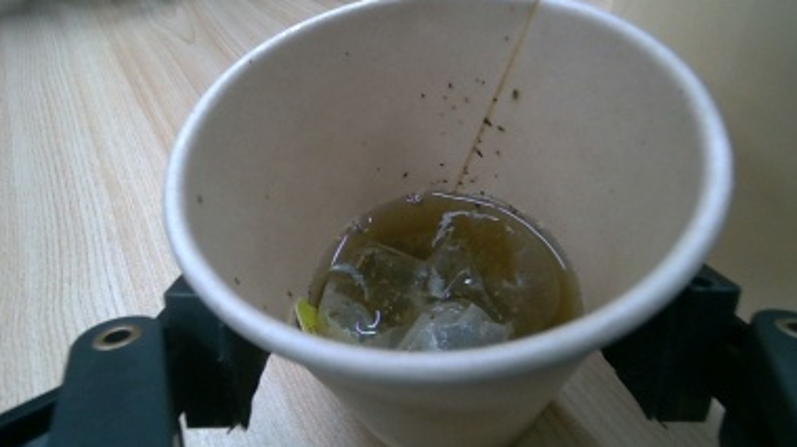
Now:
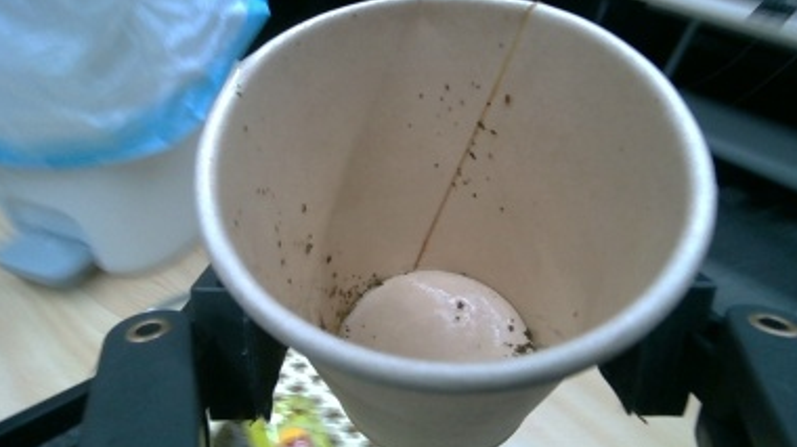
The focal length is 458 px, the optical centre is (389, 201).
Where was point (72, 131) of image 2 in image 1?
out of view
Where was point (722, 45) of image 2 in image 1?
out of view
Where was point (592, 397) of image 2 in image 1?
out of view
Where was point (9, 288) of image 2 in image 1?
out of view
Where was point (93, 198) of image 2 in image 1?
out of view
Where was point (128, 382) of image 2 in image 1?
on the gripper
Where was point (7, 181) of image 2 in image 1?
out of view
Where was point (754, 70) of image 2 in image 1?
out of view
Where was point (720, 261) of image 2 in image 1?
out of view
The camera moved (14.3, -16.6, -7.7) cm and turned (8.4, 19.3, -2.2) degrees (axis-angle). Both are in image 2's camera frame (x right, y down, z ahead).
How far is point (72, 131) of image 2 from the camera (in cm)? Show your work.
Same point in image 1: out of view, so can't triangulate
Depth by eye ~ 27.5 cm
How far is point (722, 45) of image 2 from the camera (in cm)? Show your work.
Same point in image 1: out of view, so can't triangulate
Depth by eye ~ 165.0 cm
